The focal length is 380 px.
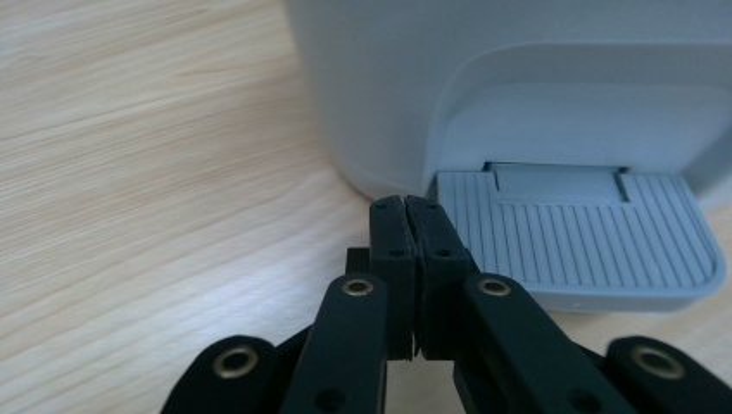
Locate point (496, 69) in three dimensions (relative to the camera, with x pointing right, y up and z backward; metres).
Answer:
(0.032, 0.034, -0.091)

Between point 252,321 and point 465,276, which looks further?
point 252,321

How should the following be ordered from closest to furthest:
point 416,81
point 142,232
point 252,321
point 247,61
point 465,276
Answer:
1. point 465,276
2. point 416,81
3. point 252,321
4. point 142,232
5. point 247,61

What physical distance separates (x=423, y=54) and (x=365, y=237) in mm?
69

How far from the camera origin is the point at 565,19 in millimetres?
77

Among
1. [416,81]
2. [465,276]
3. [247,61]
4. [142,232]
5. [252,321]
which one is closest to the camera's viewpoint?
[465,276]

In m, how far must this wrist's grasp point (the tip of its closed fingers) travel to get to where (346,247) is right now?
0.028

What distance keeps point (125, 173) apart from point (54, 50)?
124 millimetres

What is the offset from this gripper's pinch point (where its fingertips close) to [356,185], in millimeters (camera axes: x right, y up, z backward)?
(-13, 16, -32)

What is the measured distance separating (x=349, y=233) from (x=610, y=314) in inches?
3.26

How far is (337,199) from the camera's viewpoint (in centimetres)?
14.7

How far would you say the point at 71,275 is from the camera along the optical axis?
135 mm

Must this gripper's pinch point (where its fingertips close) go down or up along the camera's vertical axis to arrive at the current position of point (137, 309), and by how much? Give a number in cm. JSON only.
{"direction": "down", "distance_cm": 2.7}

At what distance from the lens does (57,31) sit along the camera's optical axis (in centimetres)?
23.0

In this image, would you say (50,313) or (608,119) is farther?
(50,313)

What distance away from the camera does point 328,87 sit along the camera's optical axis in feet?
0.364

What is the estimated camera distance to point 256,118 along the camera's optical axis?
17.6cm

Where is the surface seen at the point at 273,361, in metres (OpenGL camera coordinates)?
(-0.014, -0.024, -0.057)

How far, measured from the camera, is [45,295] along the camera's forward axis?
131mm

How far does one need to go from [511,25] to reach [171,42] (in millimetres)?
206

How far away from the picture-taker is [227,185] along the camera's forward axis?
154 mm

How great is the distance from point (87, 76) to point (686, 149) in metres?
0.265

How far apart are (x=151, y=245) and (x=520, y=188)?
13.0 centimetres

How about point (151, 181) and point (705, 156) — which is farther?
point (151, 181)

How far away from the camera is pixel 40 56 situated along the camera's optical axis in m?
0.216

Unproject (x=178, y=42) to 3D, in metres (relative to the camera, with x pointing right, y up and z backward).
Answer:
(-0.109, 0.096, -0.215)

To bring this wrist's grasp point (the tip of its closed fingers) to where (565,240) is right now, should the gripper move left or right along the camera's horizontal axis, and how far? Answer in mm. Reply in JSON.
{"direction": "right", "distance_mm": 36}
